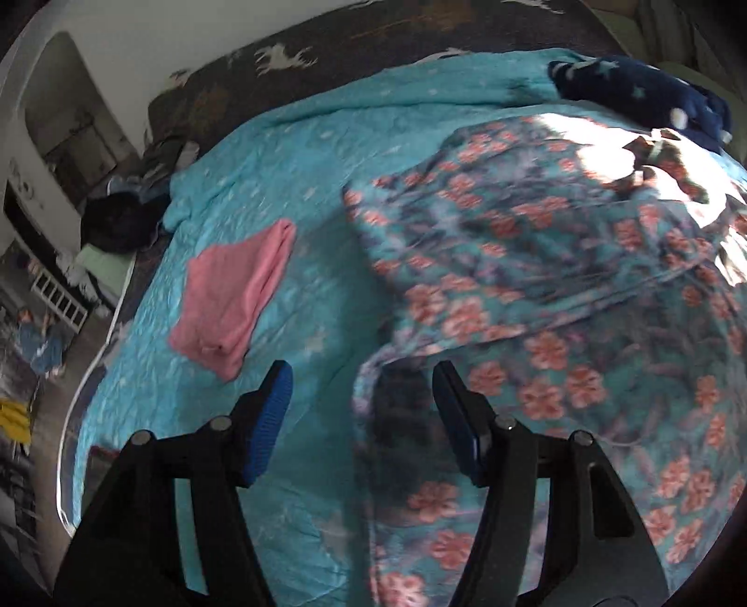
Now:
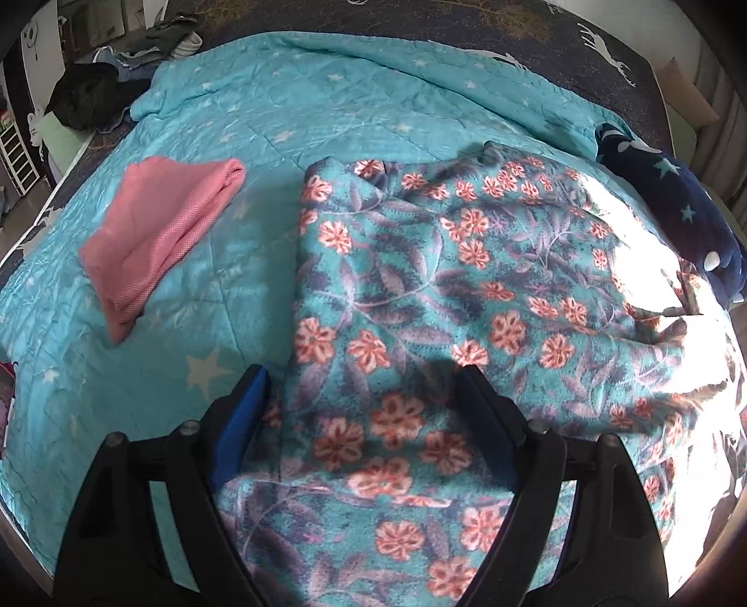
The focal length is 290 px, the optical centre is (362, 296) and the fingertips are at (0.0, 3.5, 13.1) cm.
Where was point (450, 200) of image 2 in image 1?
[439, 177]
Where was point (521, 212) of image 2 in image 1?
[493, 162]
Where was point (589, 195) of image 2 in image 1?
[548, 127]
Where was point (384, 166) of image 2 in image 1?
[390, 177]
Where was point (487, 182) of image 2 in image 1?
[462, 155]
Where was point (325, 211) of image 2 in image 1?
[363, 207]
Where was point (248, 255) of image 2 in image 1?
[322, 268]
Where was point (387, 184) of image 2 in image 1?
[396, 187]
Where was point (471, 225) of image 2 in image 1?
[460, 187]
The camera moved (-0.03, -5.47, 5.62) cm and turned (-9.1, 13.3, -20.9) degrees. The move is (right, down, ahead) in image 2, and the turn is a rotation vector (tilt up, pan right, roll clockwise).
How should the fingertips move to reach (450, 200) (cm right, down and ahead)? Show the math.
In image 1: (439, 177)
Lens distortion: small
With the camera's turn undone = (439, 177) rotated by (9.1, -13.3, 20.9) degrees = (420, 153)
Shift in y = 153 − 200 = -47 px
Pixels from centre = 153 − 296 = -143 px
Depth = (focal length × move down − pixels from centre × move ahead) ÷ shift = (290 × (-5.47) − (-143) × 5.62) ÷ (-47) = (-1586.3 − (-803.66)) ÷ (-47) = -782.64 ÷ (-47) = 16.7 cm
Right of the camera ≈ 5.5 cm
Down from the camera ≈ -6.0 cm
Offset = (right, down, depth) − fingertips = (5.5, -6.0, 16.7) − (0.0, 3.5, 13.1) = (5.5, -9.5, 3.6) cm
Between the fingers? no
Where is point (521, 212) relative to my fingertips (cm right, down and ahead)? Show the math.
In image 1: (493, 162)
Lens distortion: too large to triangulate
Estimated depth ≈ 16.0 cm
Right of the camera ≈ 10.3 cm
Down from the camera ≈ -5.4 cm
Offset = (right, down, depth) − fingertips = (10.3, -5.4, 16.0) − (0.0, 3.5, 13.1) = (10.3, -8.9, 2.9) cm
Between the fingers? no
